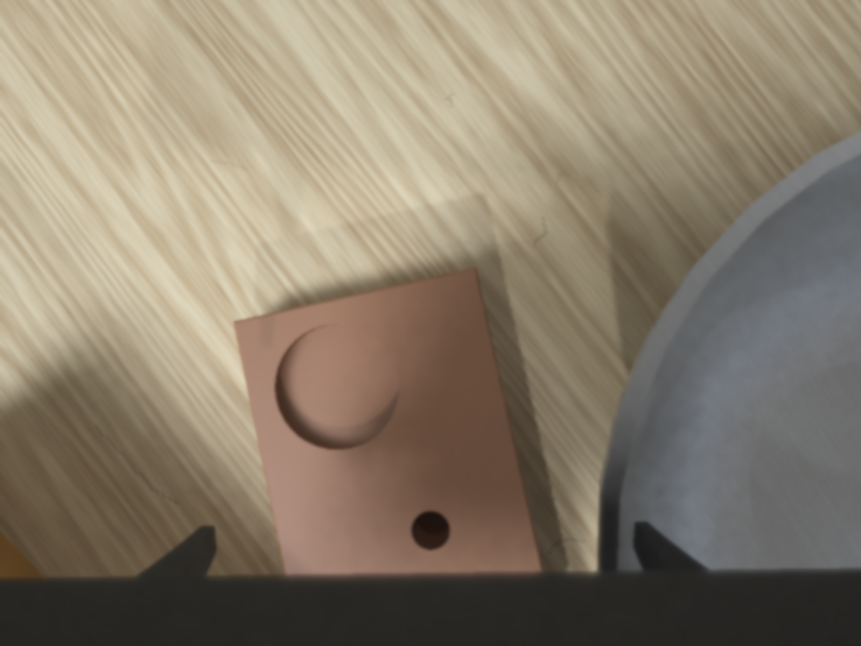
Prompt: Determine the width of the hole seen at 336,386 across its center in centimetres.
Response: 2.7 cm

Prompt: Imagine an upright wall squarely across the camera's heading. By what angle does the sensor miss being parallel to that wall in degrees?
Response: 86 deg

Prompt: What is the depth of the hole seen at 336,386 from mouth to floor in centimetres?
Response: 0.3 cm

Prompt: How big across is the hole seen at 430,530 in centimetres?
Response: 0.8 cm

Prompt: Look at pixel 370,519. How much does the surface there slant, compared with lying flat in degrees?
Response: 0 deg

